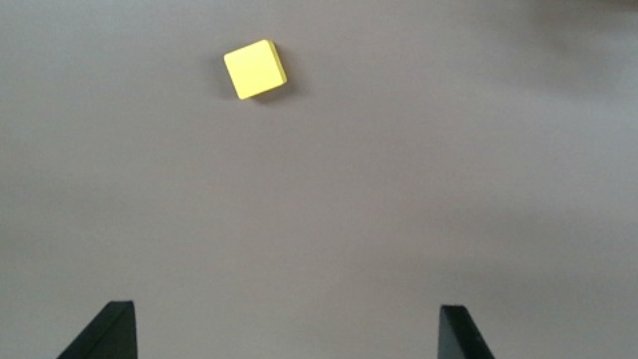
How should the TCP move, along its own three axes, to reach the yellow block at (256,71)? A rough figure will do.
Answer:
Left 6 centimeters, up 8 centimeters and forward 38 centimeters.
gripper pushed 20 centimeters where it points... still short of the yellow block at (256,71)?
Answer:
Yes.
